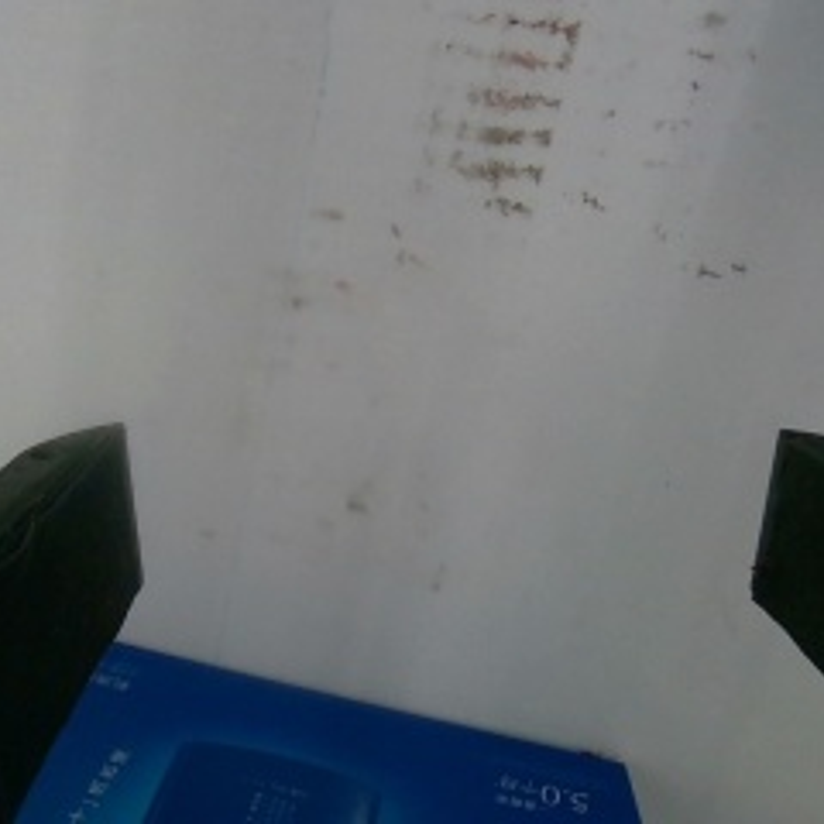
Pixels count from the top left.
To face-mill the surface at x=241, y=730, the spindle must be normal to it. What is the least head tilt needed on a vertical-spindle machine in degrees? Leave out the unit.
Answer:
88
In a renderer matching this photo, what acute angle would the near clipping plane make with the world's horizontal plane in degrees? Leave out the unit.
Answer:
13
